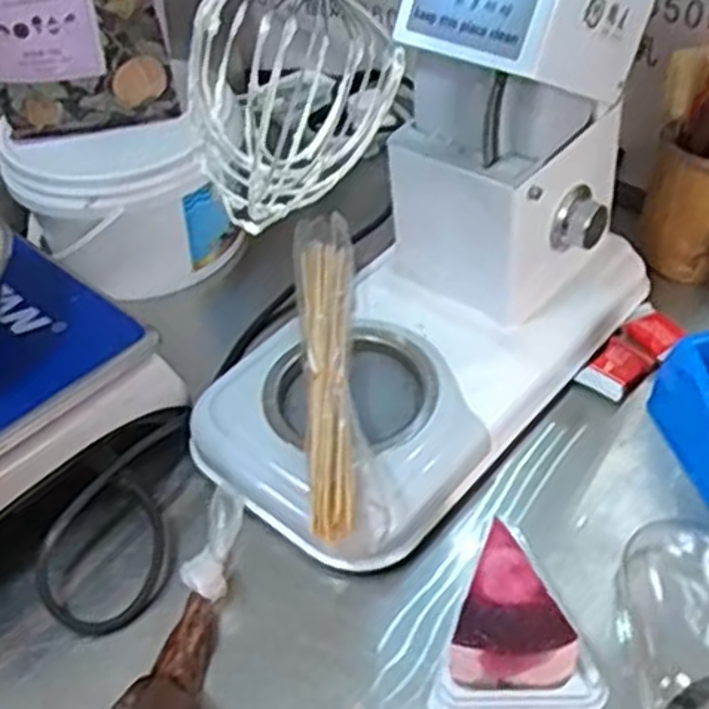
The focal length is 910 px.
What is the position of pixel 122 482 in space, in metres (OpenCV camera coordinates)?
(-0.181, 0.098, 0.709)

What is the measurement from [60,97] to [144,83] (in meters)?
0.077

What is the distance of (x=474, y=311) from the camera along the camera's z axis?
0.786 metres

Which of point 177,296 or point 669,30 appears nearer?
point 669,30

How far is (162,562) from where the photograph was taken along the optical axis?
2.198ft

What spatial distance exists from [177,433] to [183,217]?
0.727ft

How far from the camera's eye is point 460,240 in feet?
2.521

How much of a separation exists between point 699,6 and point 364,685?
621mm

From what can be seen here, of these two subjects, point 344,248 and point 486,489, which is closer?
point 486,489

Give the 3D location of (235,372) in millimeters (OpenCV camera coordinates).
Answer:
(-100, 14, 755)

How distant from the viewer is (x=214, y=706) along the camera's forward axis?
23.68 inches

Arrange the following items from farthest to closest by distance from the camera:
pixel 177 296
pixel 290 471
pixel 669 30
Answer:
pixel 177 296 > pixel 669 30 > pixel 290 471

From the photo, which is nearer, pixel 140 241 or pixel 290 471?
pixel 290 471

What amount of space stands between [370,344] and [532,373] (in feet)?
0.443

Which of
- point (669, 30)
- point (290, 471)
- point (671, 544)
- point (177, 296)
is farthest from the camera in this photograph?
point (177, 296)

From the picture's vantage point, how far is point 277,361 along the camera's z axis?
2.476 feet

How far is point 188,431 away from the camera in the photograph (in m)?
0.753

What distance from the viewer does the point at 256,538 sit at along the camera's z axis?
2.281 feet

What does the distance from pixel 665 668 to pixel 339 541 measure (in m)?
0.216

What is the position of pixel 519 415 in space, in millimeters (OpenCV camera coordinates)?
(131, 47, 732)

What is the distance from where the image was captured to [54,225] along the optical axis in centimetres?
90.9

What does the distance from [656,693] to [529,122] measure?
392 mm

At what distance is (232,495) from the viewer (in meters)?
0.701
